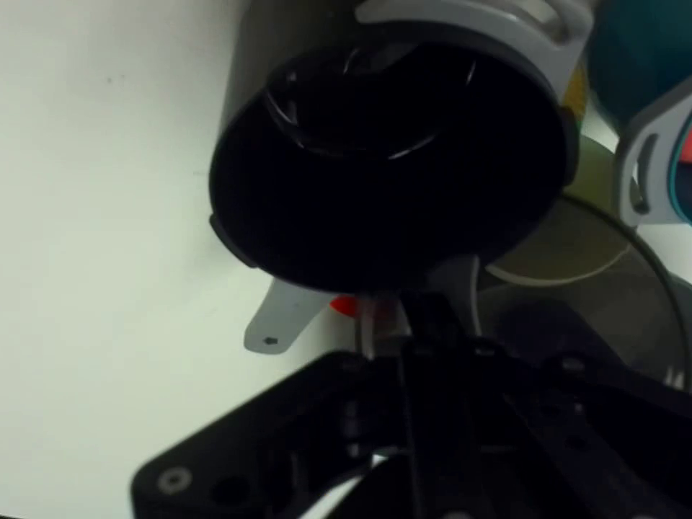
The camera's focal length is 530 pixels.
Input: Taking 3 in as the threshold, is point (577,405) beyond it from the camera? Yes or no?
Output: Yes
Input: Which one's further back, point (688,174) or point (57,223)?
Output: point (57,223)
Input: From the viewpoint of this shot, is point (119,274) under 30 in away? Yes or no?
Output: Yes
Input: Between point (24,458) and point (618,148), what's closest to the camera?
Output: point (618,148)
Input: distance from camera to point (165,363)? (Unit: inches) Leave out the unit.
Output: 14.8
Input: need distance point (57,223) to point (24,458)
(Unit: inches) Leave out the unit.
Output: 11.4
